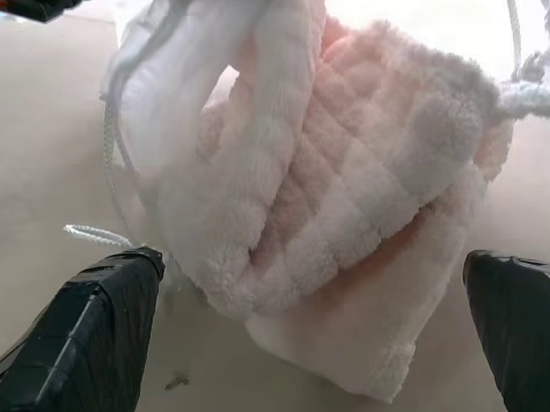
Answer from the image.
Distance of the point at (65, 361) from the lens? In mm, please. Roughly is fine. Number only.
58
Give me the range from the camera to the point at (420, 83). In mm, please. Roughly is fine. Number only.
97
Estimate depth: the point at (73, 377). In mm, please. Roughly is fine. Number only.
59
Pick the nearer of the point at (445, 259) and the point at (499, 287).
point at (499, 287)
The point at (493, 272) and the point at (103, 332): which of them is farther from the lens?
point at (493, 272)
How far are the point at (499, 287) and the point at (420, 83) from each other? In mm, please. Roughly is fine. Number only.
43
